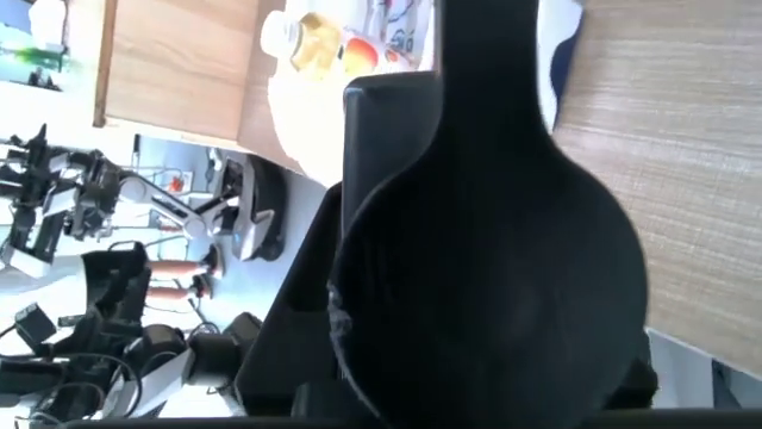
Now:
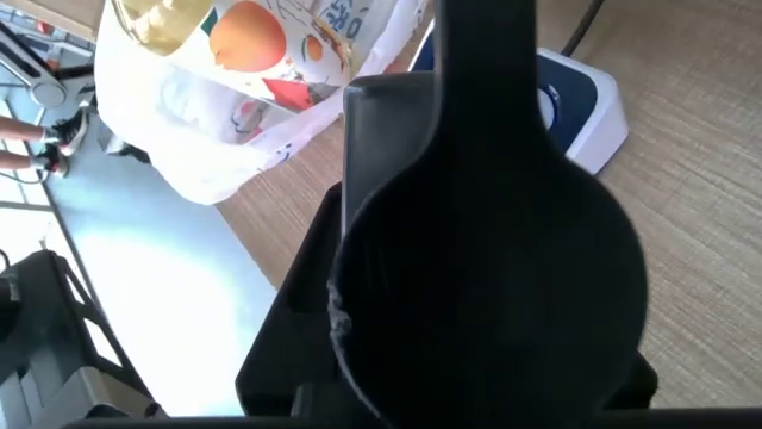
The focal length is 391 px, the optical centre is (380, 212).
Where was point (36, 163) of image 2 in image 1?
[188, 294]
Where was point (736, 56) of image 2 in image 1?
out of view
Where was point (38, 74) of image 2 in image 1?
[186, 214]
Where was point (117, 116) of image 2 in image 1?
[293, 142]
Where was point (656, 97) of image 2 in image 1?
out of view
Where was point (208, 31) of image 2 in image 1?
[341, 59]
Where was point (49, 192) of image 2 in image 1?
[201, 315]
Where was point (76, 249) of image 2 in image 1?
hidden
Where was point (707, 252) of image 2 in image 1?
[650, 43]
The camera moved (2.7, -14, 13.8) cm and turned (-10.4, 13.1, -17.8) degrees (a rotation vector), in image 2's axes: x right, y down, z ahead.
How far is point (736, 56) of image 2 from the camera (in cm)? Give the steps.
In image 1: out of view, so can't triangulate
Depth by eye ≈ 17.5 cm
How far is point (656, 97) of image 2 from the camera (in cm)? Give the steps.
In image 1: out of view, so can't triangulate
Depth by eye ≈ 18.9 cm
